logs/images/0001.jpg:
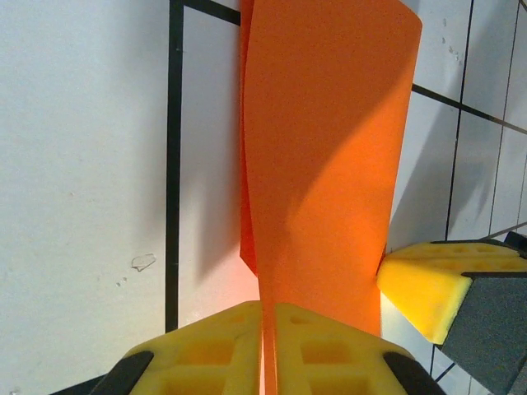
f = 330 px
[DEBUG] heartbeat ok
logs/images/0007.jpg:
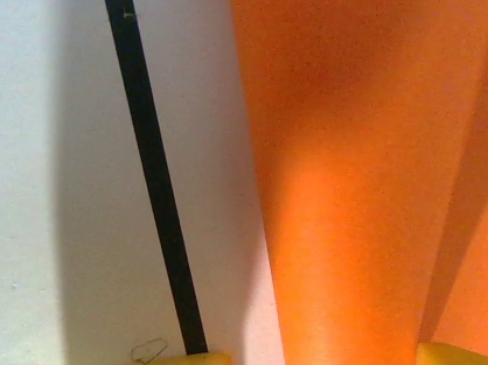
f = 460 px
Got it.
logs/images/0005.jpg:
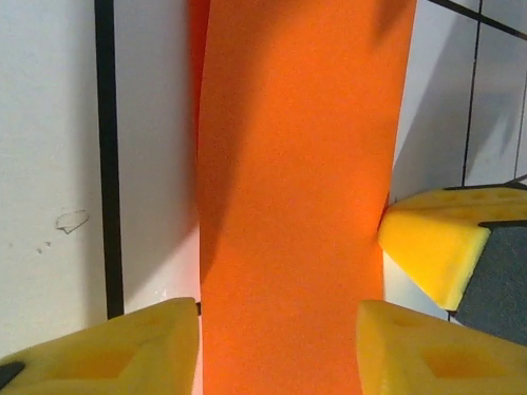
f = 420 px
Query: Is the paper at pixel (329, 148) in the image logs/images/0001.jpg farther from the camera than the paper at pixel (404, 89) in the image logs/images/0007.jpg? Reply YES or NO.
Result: YES
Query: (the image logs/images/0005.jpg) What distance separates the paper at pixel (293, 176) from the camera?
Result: ~0.127 m
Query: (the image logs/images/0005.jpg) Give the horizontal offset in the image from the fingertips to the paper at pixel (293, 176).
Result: 0.005 m right
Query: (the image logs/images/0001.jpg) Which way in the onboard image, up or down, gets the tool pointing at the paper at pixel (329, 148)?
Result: Up
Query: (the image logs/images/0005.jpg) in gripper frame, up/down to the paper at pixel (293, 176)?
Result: 0.014 m up
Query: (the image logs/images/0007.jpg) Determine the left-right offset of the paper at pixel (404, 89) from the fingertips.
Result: 0.016 m right
